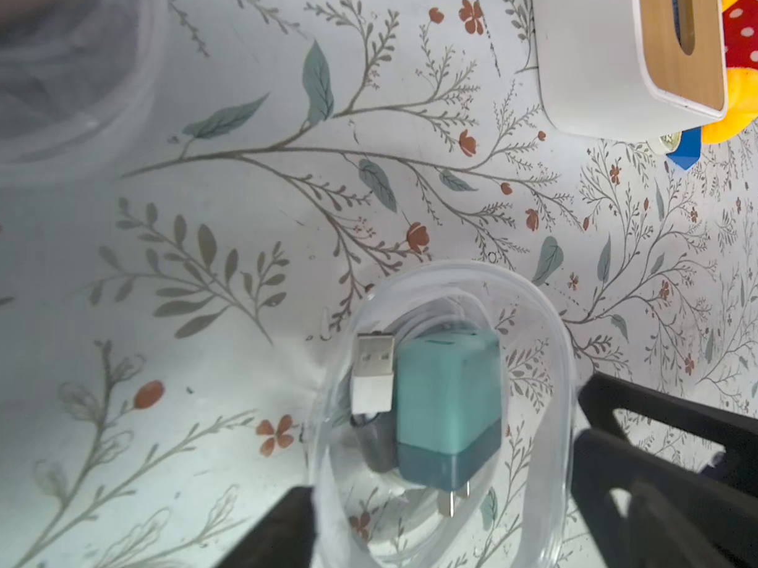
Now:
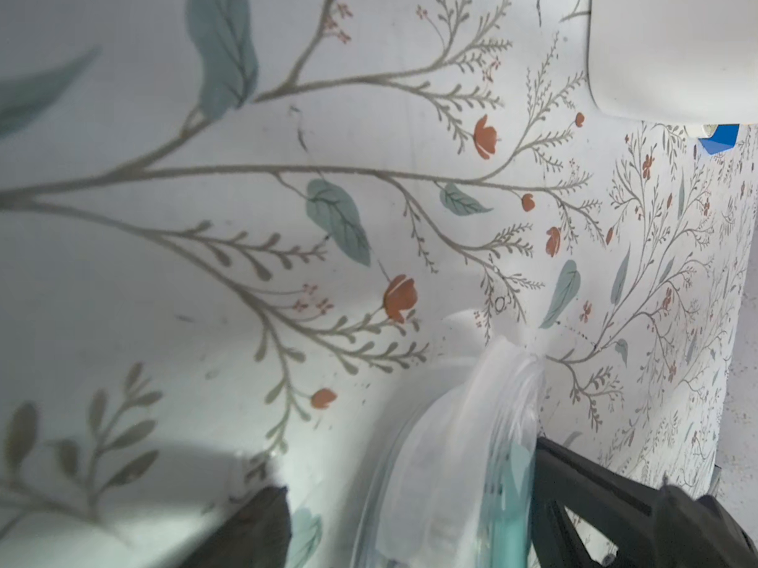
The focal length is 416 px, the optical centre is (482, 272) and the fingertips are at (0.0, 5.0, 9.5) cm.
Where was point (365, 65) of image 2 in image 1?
[387, 100]
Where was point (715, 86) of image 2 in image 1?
[627, 97]
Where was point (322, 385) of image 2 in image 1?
[371, 281]
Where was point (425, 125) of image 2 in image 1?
[426, 133]
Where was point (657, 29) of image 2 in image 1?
[582, 69]
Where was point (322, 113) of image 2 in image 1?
[365, 124]
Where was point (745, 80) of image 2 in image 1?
[638, 84]
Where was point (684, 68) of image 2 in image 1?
[606, 91]
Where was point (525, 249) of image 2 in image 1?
[508, 221]
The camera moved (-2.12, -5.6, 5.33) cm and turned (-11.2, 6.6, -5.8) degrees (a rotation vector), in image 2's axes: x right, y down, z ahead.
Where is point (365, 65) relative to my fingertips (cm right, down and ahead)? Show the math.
Same point in image 1: (387, 100)
Lens distortion: small, but non-square pixels can throw off triangulation
Estimated depth ≈ 9.2 cm
Right of the camera ≈ -2.6 cm
Down from the camera ≈ -4.3 cm
Offset = (right, down, depth) - fingertips = (-2.6, -4.3, 9.2) - (0.0, 5.0, 9.5) = (-2.6, -9.3, -0.3) cm
Would closing now pinch that exact spot? no
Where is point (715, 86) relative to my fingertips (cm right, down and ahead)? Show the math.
Same point in image 1: (627, 97)
Lens distortion: small
With the camera's turn undone = (627, 97) rotated by (11.2, -6.6, 5.8) degrees = (609, 15)
Disparity in x = 609 - 715 = -106 px
Pixels from centre = 609 - 482 = 127 px
Depth = (focal length * move right - pixels from centre * move ahead) / disparity = (416 * (-2.12) - 127 * 5.33) / (-106) = (-881.92 - 676.91) / (-106) = -1558.83 / (-106) = 14.7 cm
Right of the camera ≈ 8.3 cm
Down from the camera ≈ -6.2 cm
Offset = (right, down, depth) - fingertips = (8.3, -6.2, 14.7) - (0.0, 5.0, 9.5) = (8.3, -11.2, 5.2) cm
Would closing now pinch that exact spot? no
